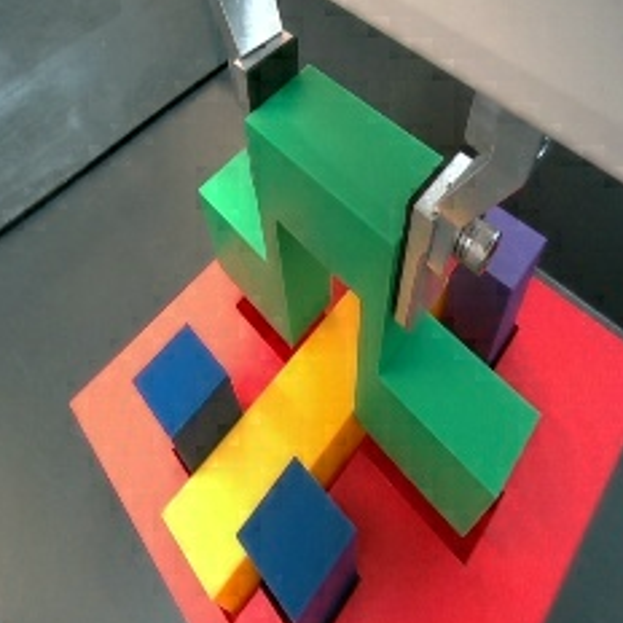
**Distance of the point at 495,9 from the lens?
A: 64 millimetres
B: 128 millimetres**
A

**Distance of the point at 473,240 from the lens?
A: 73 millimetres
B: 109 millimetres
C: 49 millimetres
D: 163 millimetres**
B

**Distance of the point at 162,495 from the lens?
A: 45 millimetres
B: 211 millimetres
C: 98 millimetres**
B

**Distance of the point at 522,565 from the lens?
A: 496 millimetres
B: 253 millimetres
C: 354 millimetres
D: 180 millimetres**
D

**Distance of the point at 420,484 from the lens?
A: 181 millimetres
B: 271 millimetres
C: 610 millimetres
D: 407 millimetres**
A

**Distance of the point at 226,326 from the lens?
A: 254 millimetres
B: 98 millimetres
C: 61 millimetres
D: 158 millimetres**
A

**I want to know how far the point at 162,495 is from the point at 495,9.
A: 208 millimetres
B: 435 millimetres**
A

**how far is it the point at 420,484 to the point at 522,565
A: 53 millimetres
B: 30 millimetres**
A

